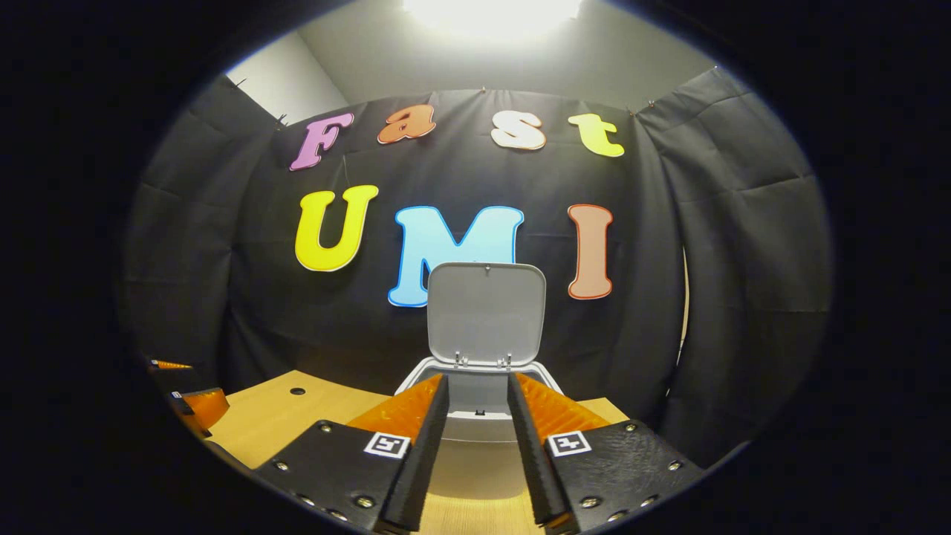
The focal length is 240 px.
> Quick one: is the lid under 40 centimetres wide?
yes
